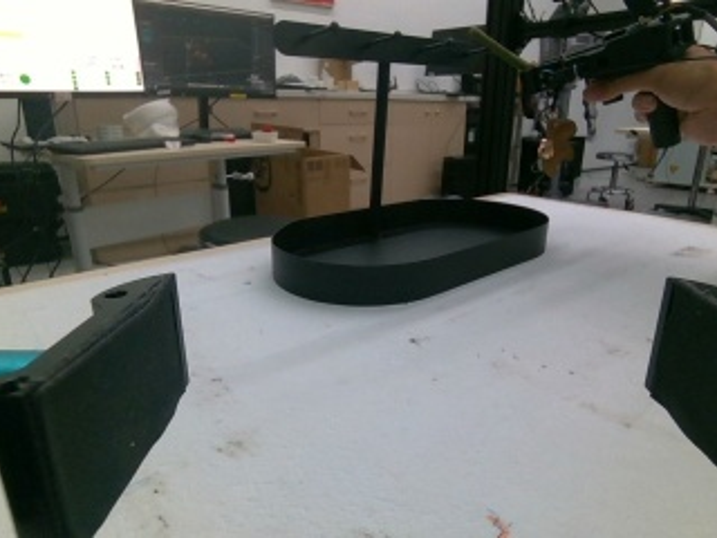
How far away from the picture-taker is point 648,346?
0.936 feet

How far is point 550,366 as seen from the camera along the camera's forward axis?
0.26 metres

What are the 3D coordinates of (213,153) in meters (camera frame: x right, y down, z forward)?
(-0.447, -0.358, 1.506)

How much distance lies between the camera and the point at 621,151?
4.09 m

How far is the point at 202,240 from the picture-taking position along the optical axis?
1232mm

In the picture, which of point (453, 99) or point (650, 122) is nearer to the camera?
point (650, 122)

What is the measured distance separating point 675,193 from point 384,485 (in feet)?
15.74

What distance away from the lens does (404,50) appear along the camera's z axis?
17.20 inches

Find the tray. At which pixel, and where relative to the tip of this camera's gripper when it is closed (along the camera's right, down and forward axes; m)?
(408,245), offset (0.038, -0.030, 0.370)

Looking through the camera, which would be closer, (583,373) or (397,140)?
(583,373)

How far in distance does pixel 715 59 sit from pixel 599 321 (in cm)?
24.2

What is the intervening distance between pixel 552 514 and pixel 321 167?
2.28m

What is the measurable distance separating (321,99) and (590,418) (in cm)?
275.1

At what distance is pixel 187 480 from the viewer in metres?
0.18

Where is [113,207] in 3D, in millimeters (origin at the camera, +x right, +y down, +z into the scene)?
(-898, -226, 1782)

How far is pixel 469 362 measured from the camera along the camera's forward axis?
0.872 ft

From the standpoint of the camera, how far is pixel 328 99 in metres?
2.78

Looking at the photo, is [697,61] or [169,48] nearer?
[697,61]
